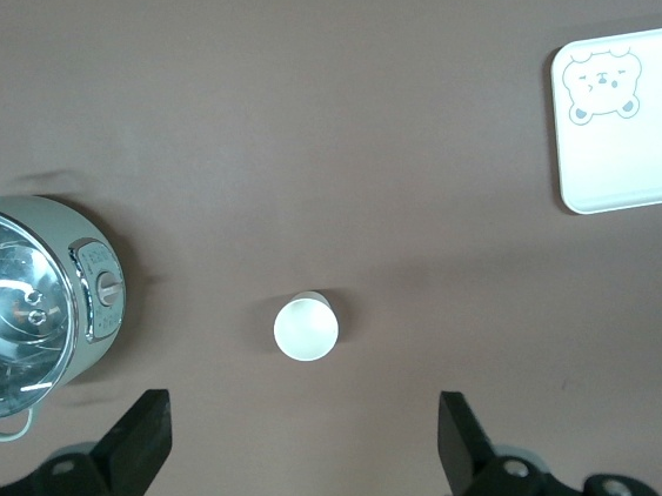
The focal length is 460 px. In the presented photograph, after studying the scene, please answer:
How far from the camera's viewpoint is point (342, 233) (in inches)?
24.15

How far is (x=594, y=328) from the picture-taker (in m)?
0.633

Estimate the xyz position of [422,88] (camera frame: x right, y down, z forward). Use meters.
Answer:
(0.119, -0.207, 0.588)

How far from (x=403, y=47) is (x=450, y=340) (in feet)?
1.301

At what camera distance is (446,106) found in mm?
591

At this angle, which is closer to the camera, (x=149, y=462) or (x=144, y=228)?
(x=149, y=462)

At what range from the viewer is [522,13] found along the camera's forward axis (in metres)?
0.575

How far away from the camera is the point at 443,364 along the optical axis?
639 millimetres

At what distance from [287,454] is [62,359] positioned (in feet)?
1.086

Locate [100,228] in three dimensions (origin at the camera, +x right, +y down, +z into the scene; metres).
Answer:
(-0.310, -0.026, 0.611)

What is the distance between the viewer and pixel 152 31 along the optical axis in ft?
1.889

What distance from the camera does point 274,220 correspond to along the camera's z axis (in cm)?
61.1

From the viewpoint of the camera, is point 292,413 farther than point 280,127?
Yes

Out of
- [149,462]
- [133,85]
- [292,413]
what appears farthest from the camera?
[292,413]

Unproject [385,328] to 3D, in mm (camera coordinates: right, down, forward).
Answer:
(75, 111, 632)

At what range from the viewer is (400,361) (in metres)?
0.639

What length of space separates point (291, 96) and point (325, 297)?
27.0 cm

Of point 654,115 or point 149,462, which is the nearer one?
point 149,462

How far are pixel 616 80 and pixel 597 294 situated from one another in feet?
0.937

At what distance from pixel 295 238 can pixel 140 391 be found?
0.312 m

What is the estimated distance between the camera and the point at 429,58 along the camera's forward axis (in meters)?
0.582

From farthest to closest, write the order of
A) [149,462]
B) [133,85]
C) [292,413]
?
1. [292,413]
2. [133,85]
3. [149,462]

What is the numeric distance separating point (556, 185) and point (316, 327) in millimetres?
371
